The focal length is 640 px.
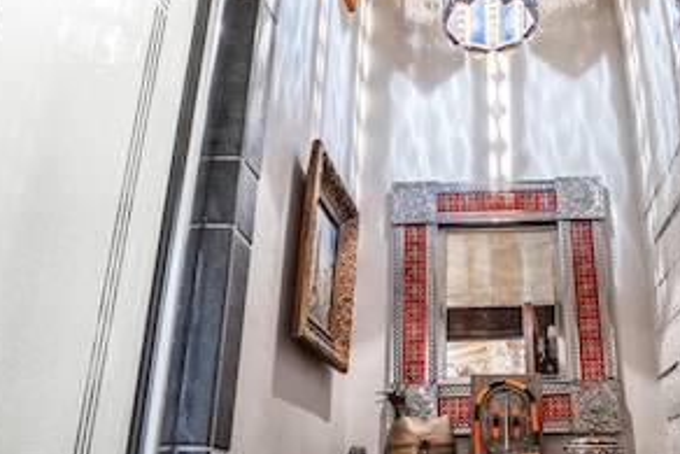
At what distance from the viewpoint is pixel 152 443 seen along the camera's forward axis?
3.68 ft

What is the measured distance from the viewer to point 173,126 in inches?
50.6

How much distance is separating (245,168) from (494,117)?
1376mm

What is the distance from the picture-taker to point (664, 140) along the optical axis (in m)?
1.79

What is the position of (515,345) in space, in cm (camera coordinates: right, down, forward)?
(60, 40, 207)

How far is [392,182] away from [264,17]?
101 centimetres

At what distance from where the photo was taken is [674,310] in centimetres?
170

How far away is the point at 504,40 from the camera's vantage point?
2.03 m

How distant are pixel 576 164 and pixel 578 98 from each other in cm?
29

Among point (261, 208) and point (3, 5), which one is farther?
point (261, 208)

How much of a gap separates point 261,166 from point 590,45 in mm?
1674

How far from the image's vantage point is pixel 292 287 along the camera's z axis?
5.17 ft

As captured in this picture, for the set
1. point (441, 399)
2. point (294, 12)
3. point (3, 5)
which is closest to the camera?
point (3, 5)

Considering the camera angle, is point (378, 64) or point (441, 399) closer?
point (441, 399)

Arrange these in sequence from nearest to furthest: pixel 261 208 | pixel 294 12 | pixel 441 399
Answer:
pixel 261 208 → pixel 294 12 → pixel 441 399

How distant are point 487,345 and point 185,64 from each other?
51.2 inches

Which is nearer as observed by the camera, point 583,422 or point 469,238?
point 583,422

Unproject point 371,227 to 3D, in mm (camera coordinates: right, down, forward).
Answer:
(131, 2, 2310)

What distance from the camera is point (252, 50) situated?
4.61ft

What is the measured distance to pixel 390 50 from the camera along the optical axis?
262cm

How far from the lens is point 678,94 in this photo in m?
1.63

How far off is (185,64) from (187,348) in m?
0.55

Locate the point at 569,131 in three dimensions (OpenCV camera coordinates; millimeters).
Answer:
(878, -363, 2319)
